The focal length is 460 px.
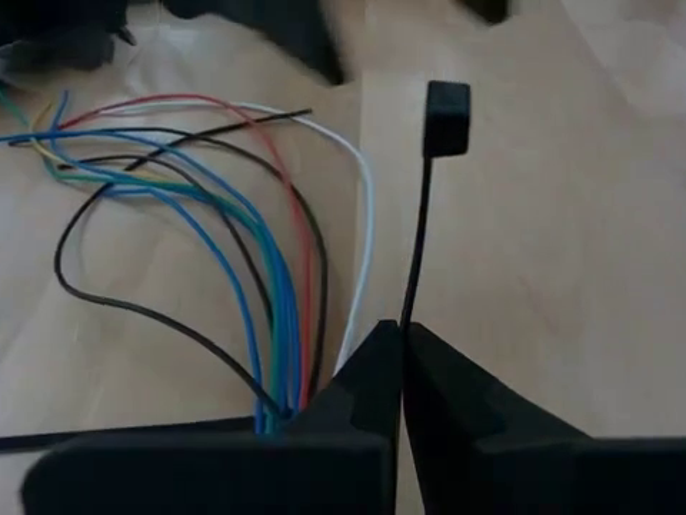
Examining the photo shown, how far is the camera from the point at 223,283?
0.180 meters

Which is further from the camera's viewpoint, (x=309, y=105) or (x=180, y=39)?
(x=180, y=39)

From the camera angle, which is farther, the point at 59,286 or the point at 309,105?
the point at 309,105

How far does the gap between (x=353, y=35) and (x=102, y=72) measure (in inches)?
7.14

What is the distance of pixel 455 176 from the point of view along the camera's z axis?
0.200 metres

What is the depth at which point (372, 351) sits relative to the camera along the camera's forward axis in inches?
3.45

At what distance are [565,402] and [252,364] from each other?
0.316 feet

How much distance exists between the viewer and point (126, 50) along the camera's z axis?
0.355 metres

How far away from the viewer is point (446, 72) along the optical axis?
0.856 ft

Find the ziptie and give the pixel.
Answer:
[422,215]

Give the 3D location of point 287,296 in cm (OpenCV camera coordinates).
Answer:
(-2.0, 1.4, 16.9)

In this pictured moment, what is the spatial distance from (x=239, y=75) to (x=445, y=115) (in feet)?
0.803

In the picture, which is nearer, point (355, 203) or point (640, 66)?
point (355, 203)

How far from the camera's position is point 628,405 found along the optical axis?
0.405 ft

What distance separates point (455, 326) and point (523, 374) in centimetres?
2.6

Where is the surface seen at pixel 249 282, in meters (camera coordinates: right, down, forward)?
(-0.036, 0.010, 0.179)

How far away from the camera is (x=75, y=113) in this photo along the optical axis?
29.8cm

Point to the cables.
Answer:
(269,243)

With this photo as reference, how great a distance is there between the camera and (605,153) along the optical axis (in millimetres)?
194
